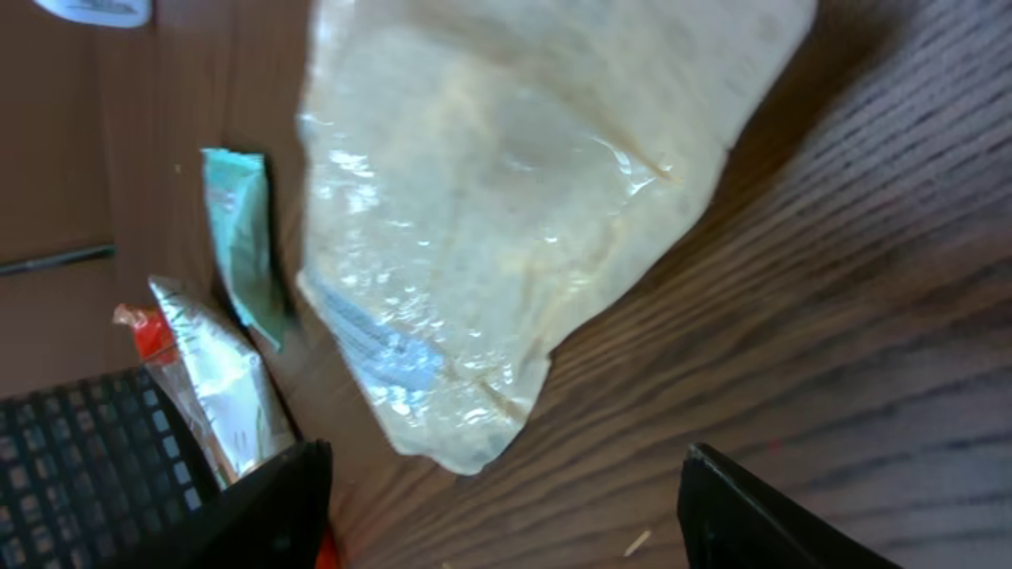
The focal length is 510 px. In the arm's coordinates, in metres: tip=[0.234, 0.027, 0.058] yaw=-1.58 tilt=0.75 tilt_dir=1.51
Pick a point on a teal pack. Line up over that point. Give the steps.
Teal pack: pixel (237, 198)
Going straight down, the gripper lands at: (678, 335)
Gap right in the picture ≈ -0.270 m
Gap up in the picture ≈ -0.002 m
Picture right, in the arm's axes = (cos(yaw), sin(yaw)) = (cos(-1.58), sin(-1.58)) = (-0.009, -1.000)
Picture up, in the arm's axes = (-sin(yaw), cos(yaw)) = (1.000, -0.009)
Move = gap right * picture right + gap up * picture up = -0.270 * (-0.009, -1.000) + (-0.002) * (1.000, -0.009) = (0.000, 0.270) m
Target = tip + move = (0.234, 0.027) + (0.000, 0.270) = (0.234, 0.297) m
Distance to move = sqrt(0.000^2 + 0.270^2) = 0.270 m
Lined up already (within 0.02 m)? 0.270 >= 0.02, so no
